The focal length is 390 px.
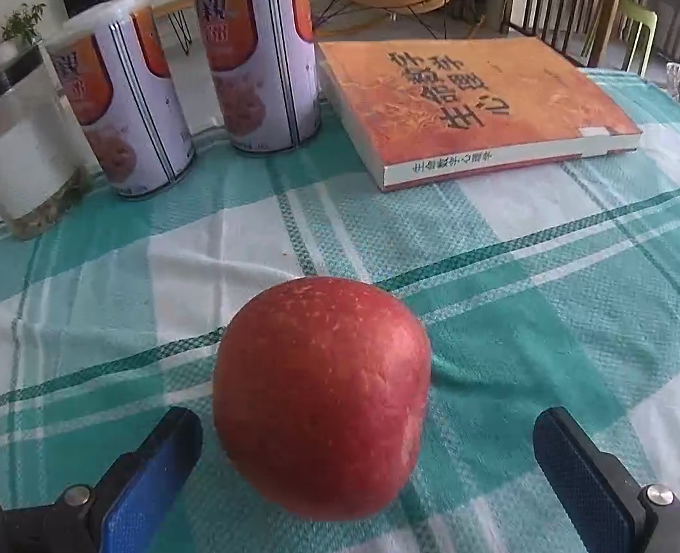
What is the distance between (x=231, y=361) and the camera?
0.297 ft

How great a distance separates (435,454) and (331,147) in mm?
181

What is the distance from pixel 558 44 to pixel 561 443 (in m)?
2.044

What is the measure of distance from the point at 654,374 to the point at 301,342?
15.1 centimetres

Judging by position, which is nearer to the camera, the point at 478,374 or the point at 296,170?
the point at 478,374

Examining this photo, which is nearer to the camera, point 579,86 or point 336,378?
point 336,378

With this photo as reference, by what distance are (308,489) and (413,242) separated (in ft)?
0.407

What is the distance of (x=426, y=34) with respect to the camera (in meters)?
1.543

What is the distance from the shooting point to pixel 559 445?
0.085 m

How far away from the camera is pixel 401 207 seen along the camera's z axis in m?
0.193

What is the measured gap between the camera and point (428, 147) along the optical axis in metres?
0.191

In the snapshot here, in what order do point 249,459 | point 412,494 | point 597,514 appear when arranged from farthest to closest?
point 412,494 > point 249,459 > point 597,514

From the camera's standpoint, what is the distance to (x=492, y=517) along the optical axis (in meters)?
0.106

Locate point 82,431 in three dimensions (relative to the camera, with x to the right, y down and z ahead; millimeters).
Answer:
(-112, 64, 134)

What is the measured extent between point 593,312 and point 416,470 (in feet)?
0.344

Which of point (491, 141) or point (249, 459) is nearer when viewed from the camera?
point (249, 459)

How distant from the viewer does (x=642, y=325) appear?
140 millimetres

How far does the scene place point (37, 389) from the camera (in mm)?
146

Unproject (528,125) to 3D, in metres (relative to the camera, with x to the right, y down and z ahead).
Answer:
(0.109, -0.091, 0.201)

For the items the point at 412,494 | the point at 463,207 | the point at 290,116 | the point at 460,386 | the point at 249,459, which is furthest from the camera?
the point at 290,116

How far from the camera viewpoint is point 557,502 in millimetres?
104

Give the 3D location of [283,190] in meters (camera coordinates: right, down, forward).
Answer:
(-0.031, -0.047, 0.210)

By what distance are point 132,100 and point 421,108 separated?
0.161 m
